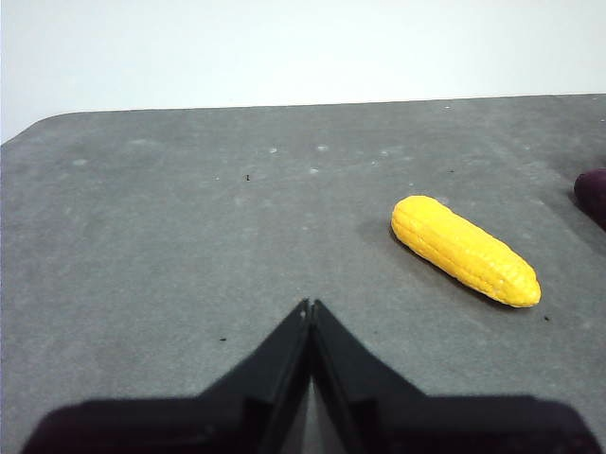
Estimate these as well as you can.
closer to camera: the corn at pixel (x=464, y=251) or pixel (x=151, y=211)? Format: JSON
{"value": "corn at pixel (x=464, y=251)"}

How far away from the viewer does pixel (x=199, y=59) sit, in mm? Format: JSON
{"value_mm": 691}

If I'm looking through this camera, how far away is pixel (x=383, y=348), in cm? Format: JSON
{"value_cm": 27.3}

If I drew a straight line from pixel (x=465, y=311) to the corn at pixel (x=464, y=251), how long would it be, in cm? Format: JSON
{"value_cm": 4.3}

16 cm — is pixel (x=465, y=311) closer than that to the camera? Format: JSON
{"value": false}

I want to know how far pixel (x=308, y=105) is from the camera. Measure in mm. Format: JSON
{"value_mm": 737}

